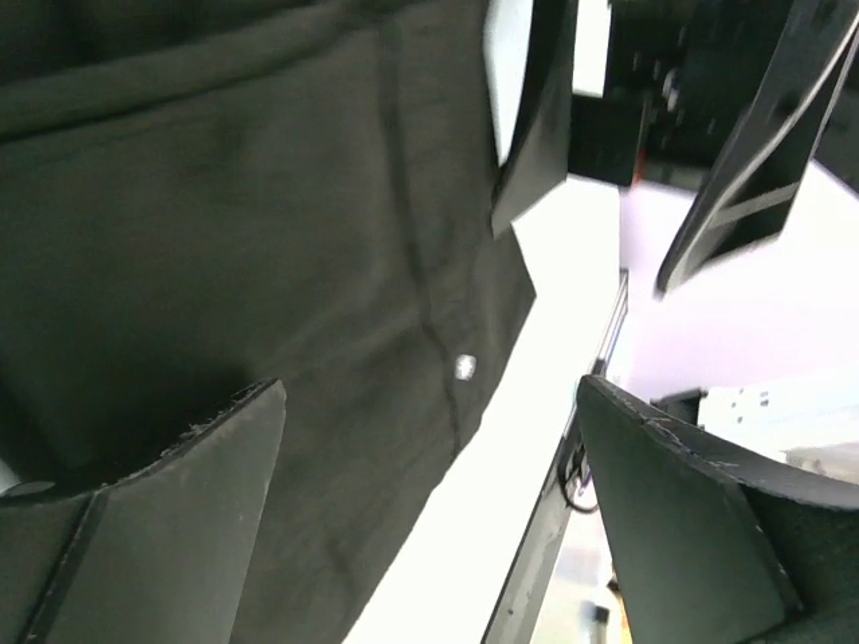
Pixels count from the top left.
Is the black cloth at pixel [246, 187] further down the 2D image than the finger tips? No.
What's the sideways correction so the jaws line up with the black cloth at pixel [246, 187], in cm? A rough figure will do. Left 5cm.
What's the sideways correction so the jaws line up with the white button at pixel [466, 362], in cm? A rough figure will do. Right 2cm.
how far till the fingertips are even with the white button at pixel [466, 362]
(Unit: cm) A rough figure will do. 8cm.
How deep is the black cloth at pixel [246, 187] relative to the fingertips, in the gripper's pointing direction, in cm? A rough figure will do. 3cm.
